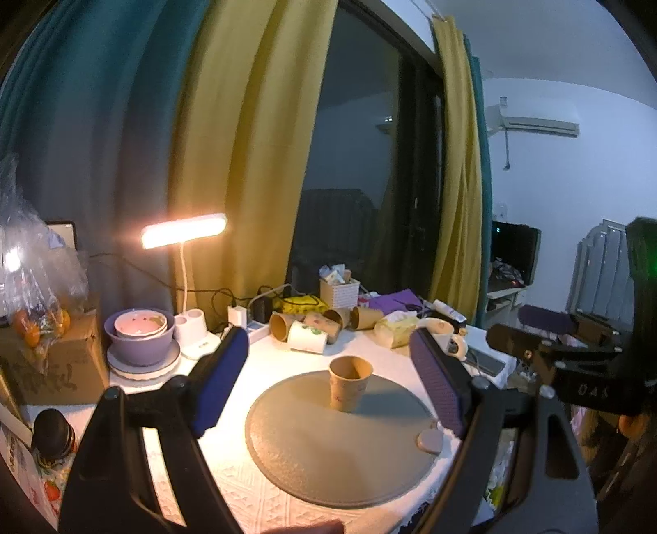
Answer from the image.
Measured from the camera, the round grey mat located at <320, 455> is 0.279 m away.
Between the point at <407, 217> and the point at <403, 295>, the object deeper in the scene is the point at <407, 217>.
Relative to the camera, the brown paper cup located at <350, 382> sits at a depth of 0.354 m.
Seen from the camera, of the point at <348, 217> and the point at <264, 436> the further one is the point at <348, 217>.
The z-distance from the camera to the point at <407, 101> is 1.213 m.
